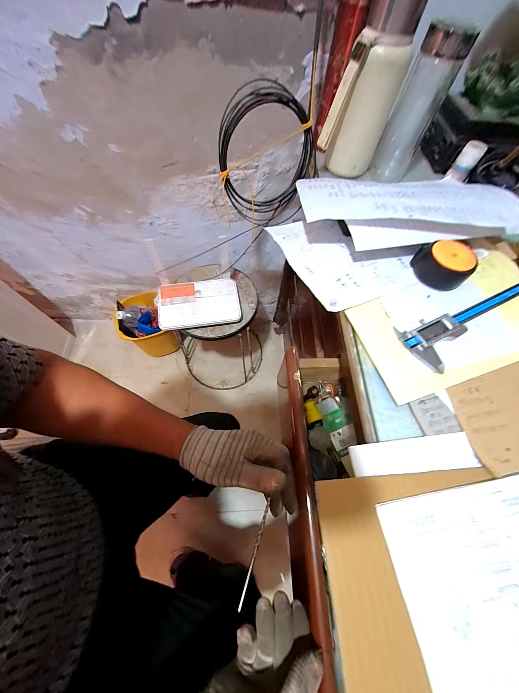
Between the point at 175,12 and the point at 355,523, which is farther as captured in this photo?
the point at 175,12

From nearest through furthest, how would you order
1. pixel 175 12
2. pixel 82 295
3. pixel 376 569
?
pixel 376 569 → pixel 175 12 → pixel 82 295

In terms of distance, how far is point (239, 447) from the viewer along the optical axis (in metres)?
0.296

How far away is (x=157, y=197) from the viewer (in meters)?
0.635

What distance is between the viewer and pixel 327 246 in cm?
37.1

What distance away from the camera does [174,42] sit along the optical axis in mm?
417

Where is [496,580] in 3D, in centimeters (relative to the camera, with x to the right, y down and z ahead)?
(19.3, 19.1, 19.5)

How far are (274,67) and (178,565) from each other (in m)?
1.211

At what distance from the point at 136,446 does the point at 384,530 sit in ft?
0.953

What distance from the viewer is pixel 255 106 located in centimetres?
38.2

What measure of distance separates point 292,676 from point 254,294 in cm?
70.7

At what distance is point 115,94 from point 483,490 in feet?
2.703

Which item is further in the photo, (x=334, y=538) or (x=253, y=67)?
(x=253, y=67)

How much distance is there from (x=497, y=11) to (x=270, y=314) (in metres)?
0.902

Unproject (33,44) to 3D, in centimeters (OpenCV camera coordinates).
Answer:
(-37.5, -50.0, 39.7)

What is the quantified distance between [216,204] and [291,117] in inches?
10.37

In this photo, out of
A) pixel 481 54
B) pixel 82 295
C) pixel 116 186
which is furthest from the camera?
pixel 82 295

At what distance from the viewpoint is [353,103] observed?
0.361 m

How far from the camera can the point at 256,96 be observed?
1.193ft

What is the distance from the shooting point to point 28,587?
9.10 inches

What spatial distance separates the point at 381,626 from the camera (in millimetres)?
179

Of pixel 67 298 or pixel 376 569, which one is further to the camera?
pixel 67 298

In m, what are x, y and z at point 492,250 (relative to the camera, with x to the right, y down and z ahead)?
(0.364, -0.150, 0.375)
